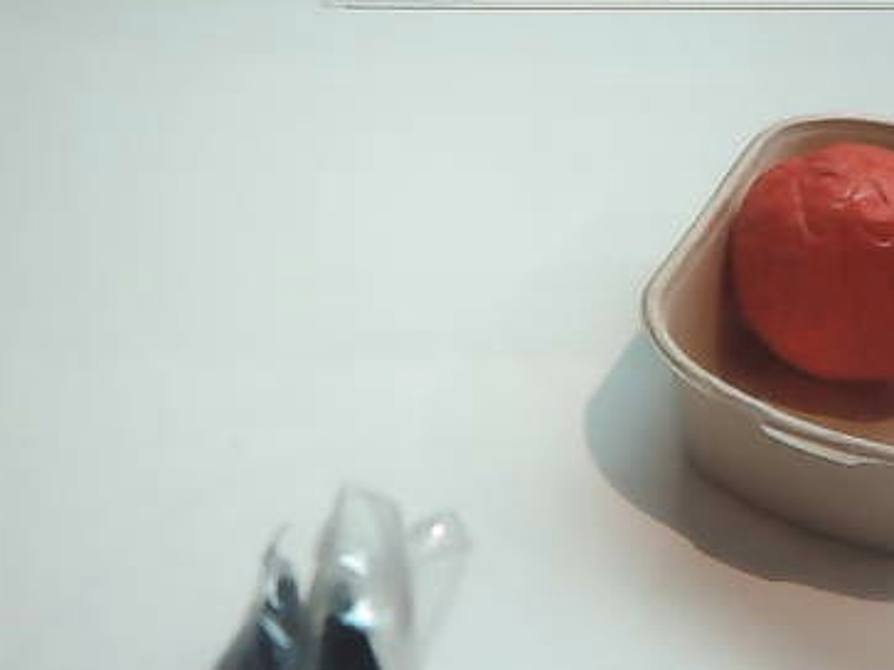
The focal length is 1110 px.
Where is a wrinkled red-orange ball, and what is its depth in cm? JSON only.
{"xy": [855, 262], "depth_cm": 32.4}
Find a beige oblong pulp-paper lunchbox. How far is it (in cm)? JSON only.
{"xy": [887, 469], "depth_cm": 26.8}
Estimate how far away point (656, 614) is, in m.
0.286
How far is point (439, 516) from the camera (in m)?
0.314
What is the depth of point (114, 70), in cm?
57.8
